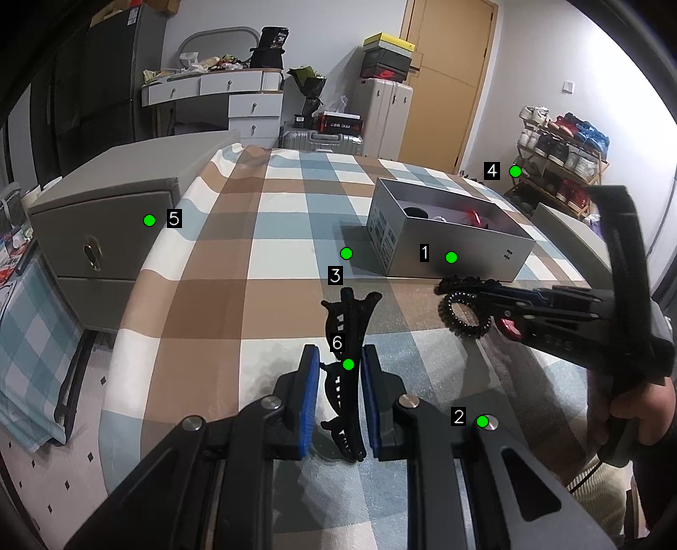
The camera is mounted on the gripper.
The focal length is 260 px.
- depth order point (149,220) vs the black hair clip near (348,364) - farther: Point (149,220)
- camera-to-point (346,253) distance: 264 mm
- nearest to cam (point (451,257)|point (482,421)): Point (482,421)
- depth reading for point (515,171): 1367 mm
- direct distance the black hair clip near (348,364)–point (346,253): 162 mm
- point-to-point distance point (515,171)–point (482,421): 1956 mm
